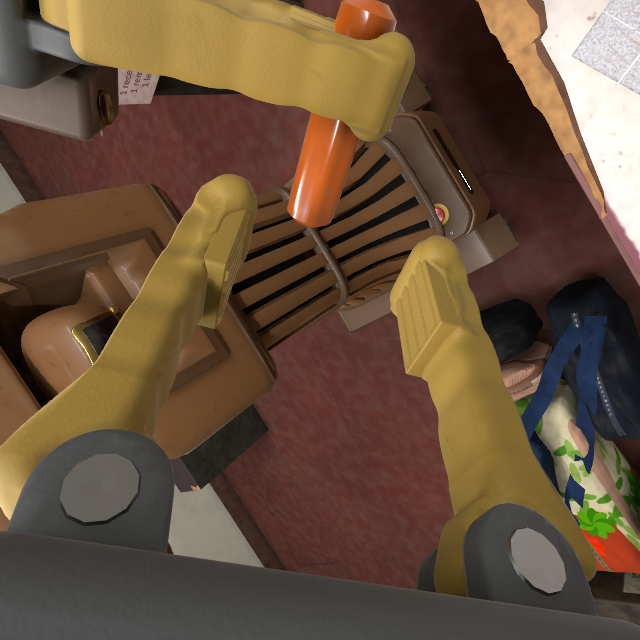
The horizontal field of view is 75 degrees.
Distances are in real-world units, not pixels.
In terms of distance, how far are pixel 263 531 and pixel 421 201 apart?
2.292 m

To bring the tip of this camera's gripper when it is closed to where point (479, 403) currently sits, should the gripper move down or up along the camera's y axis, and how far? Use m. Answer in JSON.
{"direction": "down", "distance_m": 0.041}

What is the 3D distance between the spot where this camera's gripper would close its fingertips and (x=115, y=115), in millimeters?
105

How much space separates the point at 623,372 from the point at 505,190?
46.2cm

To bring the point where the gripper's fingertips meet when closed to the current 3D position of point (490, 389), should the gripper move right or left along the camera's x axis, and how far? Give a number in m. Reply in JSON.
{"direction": "right", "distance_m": 0.036}

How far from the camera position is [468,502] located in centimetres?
8.2

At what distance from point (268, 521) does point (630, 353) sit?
84.07 inches

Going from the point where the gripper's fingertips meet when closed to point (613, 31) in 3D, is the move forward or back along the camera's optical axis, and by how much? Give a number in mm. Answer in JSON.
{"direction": "forward", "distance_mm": 82}

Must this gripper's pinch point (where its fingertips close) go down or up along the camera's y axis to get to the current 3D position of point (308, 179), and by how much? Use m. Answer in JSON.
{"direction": "up", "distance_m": 0.032}

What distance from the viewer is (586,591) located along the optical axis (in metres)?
0.062

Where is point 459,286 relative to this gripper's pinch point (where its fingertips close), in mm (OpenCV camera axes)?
(38, 13, -13)

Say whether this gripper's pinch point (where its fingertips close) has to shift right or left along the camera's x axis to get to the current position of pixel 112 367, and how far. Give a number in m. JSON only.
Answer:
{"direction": "left", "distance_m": 0.038}

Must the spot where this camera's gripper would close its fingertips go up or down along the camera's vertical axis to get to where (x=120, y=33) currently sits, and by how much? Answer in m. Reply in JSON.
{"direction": "up", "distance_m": 0.047}

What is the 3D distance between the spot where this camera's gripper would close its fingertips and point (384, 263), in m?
0.746

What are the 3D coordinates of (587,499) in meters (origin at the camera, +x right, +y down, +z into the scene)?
(0.604, 0.406, 0.933)

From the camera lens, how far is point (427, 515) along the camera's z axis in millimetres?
1573

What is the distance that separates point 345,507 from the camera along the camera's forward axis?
6.151 feet

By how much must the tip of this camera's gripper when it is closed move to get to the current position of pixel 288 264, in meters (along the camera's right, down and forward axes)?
(-0.057, -0.073, 0.579)

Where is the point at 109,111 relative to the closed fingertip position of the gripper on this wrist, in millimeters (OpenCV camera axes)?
(-83, -56, 22)

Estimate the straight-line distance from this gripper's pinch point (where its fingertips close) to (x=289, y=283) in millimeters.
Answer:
537
